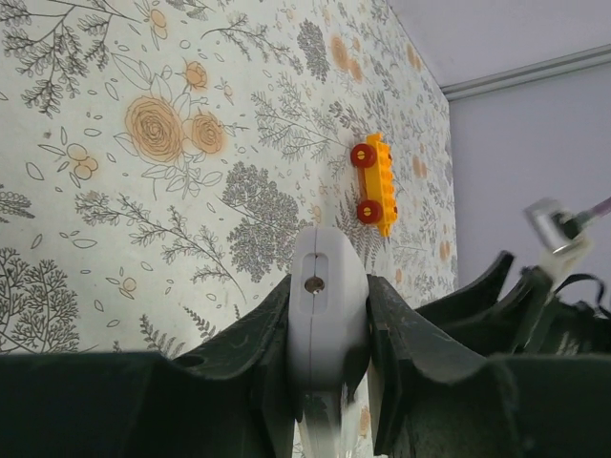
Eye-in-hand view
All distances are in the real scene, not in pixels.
Query: Please estimate how far the spot at column 128, row 90 lies from the spot at column 295, row 51.
Result: 19.8cm.
Query: which of the spot at column 128, row 90 and the spot at column 295, row 51 does the camera see from farther away
Result: The spot at column 295, row 51.
Query: Checking: how far is the spot at column 400, row 440 from my camera right now?
Result: 6.9cm.
